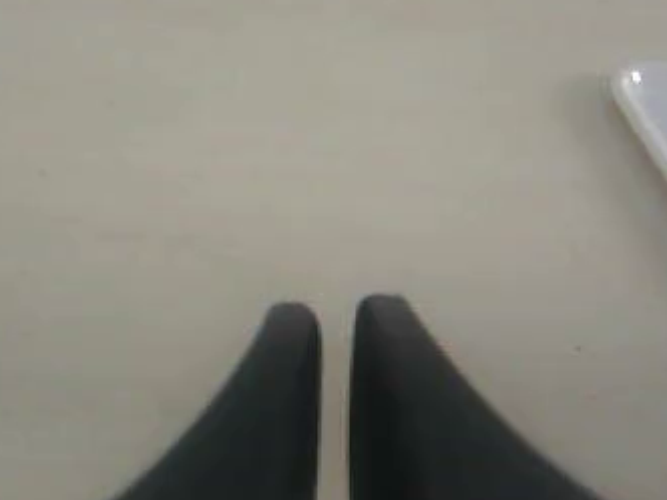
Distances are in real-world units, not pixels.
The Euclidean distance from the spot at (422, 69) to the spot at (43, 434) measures 304 mm.
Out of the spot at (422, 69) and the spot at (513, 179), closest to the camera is the spot at (513, 179).
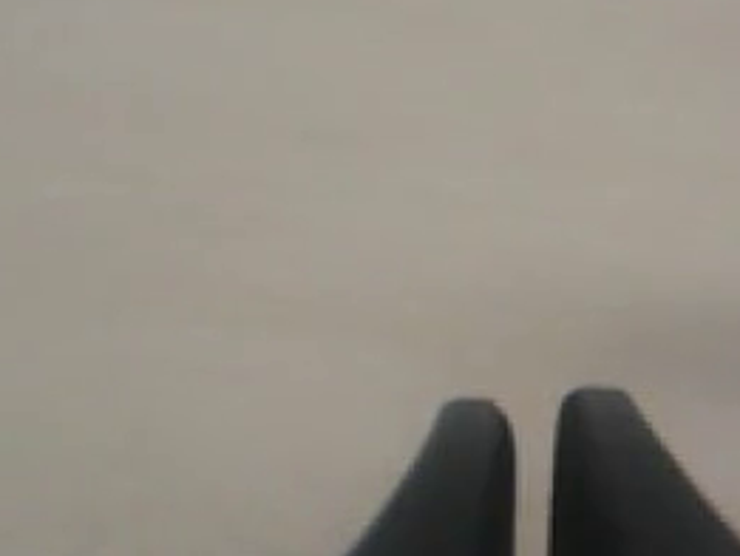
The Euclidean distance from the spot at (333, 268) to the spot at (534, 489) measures 349 mm.
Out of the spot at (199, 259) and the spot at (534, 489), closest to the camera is the spot at (534, 489).
